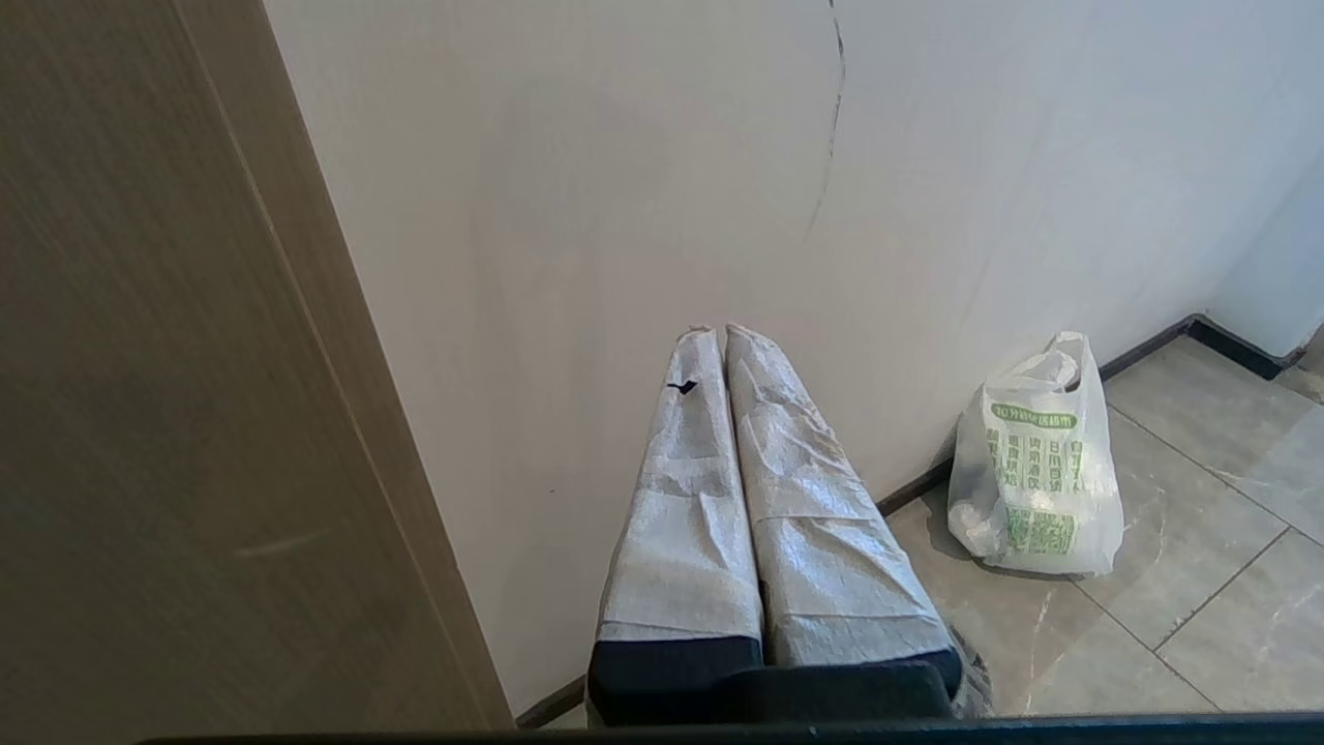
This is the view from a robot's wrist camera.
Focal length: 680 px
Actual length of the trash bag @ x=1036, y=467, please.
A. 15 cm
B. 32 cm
B. 32 cm
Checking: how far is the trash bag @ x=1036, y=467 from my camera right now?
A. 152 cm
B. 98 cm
B. 98 cm
